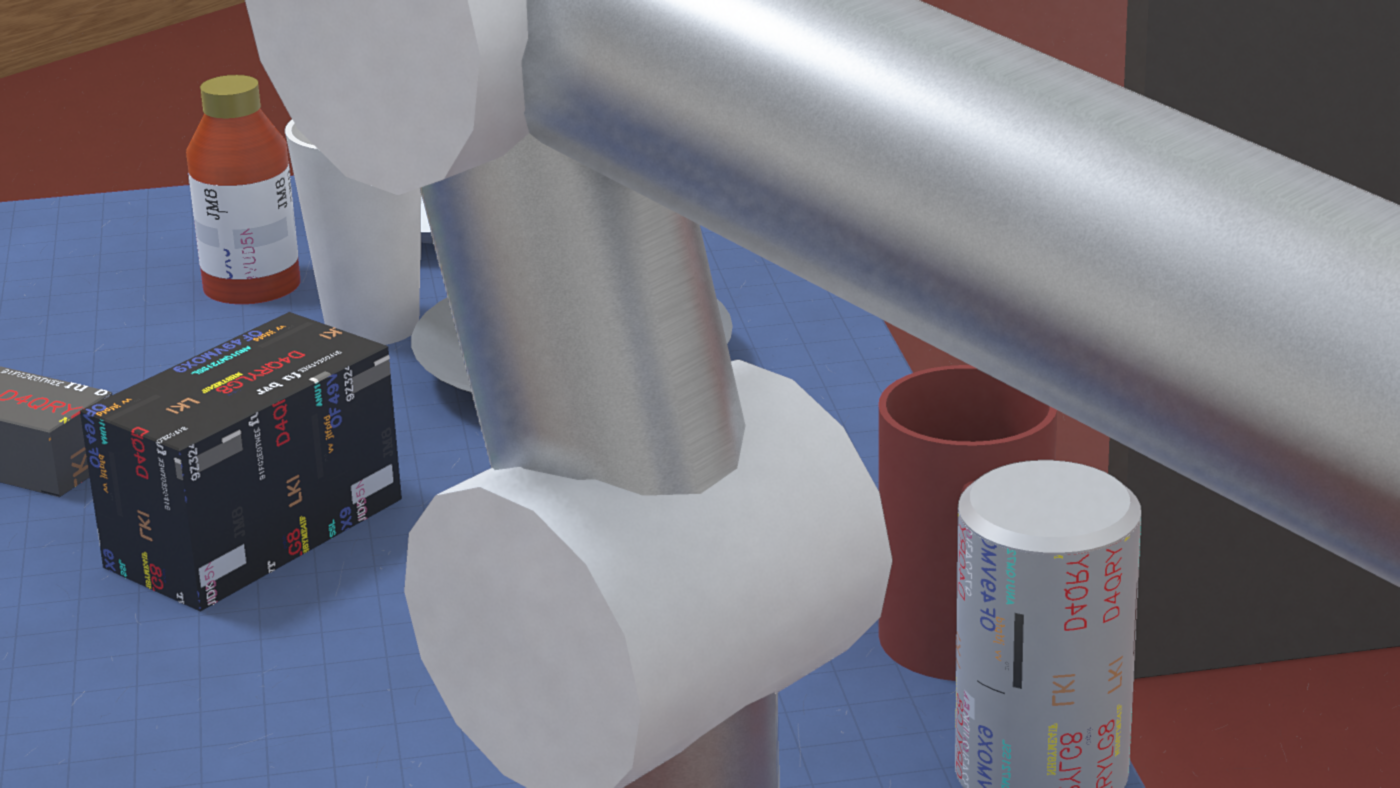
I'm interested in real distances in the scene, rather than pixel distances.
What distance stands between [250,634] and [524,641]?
39.8 cm

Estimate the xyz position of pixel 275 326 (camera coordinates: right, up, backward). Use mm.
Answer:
(-194, 31, -1246)

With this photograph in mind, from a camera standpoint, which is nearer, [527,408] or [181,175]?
[527,408]

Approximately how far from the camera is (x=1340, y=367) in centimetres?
57.7

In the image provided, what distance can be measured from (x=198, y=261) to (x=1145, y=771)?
1.286 meters

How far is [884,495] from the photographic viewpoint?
1097mm

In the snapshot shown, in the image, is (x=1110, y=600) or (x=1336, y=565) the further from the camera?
(x=1336, y=565)

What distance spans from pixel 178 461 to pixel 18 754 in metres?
0.140

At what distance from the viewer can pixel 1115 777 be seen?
1.020 m

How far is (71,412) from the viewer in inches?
50.09

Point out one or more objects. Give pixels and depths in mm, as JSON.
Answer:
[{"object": "box", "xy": [242, 458], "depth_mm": 1170}, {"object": "cup", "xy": [359, 246], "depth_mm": 1379}]

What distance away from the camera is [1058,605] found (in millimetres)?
973

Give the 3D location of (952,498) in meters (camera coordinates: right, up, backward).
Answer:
(0.099, -0.041, -1.071)

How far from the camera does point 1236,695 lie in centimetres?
262.5

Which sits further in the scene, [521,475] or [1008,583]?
[1008,583]

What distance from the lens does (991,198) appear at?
631 mm

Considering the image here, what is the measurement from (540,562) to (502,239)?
0.300ft

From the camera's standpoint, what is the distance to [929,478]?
3.513ft
